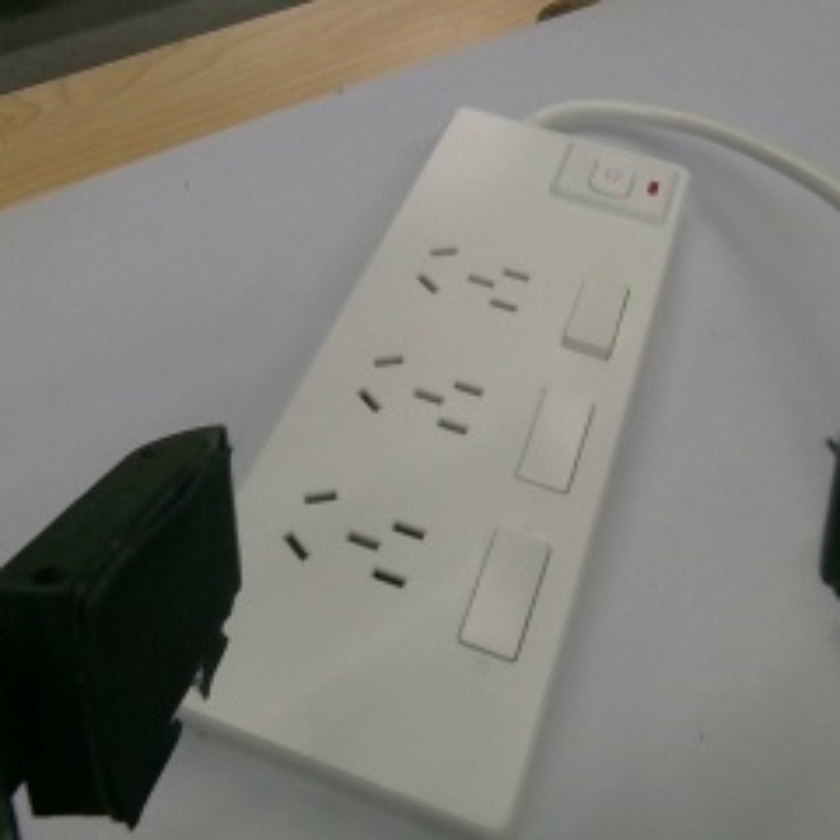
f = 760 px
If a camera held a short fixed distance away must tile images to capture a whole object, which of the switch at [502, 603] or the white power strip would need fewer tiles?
The switch
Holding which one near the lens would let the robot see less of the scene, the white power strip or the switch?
The white power strip
